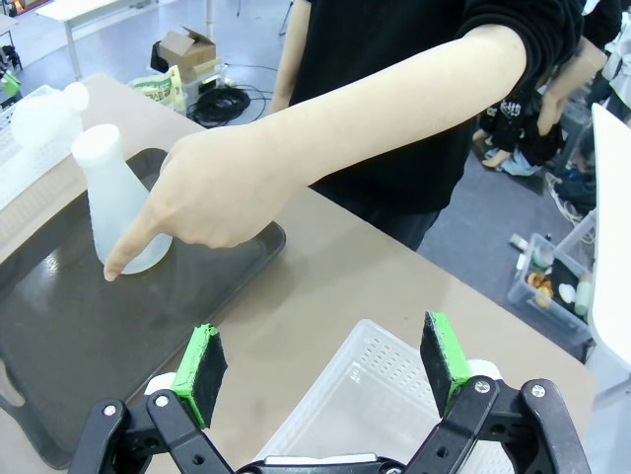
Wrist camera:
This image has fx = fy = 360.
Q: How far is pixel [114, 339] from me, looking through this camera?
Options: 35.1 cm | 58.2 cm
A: 35.1 cm
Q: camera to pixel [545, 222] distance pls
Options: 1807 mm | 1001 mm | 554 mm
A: 1807 mm
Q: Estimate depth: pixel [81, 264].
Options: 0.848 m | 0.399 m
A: 0.399 m
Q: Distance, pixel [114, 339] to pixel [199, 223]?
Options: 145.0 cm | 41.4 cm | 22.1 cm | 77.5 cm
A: 22.1 cm
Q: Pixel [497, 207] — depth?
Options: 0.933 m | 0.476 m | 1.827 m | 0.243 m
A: 1.827 m
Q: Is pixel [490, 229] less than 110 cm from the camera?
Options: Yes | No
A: No
